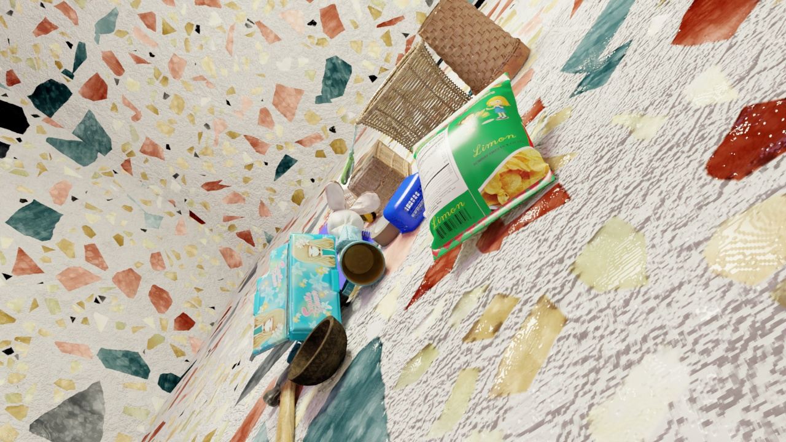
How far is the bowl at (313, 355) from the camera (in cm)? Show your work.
Opposite edges: (341, 323), (295, 383)
True span parallel to the image plane ≈ 12.3 cm
Span in the image = √((341 − 295)² + (383 − 323)²) = 76 px
Focal length ≈ 560 px
Distance = focal length × true span / span in the image = 560 × 12.3 / 76 = 90.6 cm
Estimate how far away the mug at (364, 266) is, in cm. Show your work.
Opposite edges: (339, 264), (385, 264)
True span parallel to the image plane ≈ 8.7 cm
Span in the image = 385 − 339 = 46 px
Distance = focal length × true span / span in the image = 560 × 8.7 / 46 = 105.9 cm
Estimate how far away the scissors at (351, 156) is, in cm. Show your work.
Opposite edges: (357, 124), (342, 184)
True span parallel to the image plane ≈ 14.5 cm
Span in the image = √((357 − 342)² + (184 − 124)²) = 62 px
Distance = focal length × true span / span in the image = 560 × 14.5 / 62 = 131.0 cm
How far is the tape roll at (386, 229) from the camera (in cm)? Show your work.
Opposite edges: (373, 221), (392, 241)
True span parallel to the image plane ≈ 5.8 cm
Span in the image = √((392 − 373)² + (241 − 221)²) = 28 px
Distance = focal length × true span / span in the image = 560 × 5.8 / 28 = 116.0 cm
